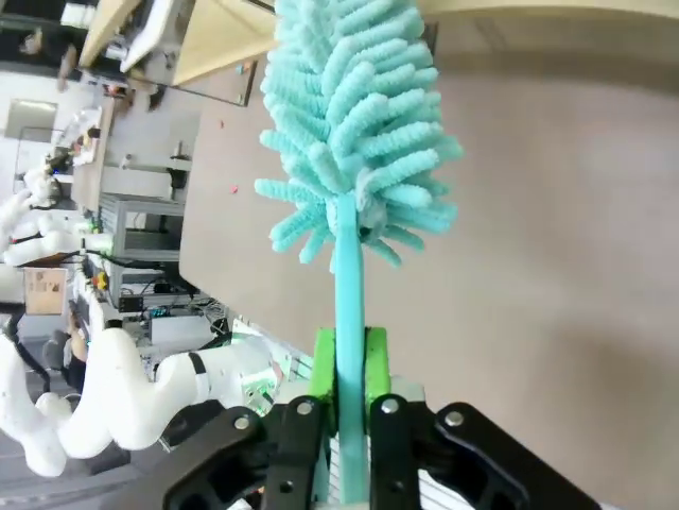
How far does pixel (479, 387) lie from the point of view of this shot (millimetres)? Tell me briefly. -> Seen from the camera, pixel (479, 387) lies at a depth of 391 mm.
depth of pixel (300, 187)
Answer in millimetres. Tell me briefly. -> In this image, the depth of pixel (300, 187) is roughly 164 mm.
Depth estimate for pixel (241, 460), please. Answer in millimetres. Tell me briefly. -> The distance between the lens and pixel (241, 460) is 92 mm.
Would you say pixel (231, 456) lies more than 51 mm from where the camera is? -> yes
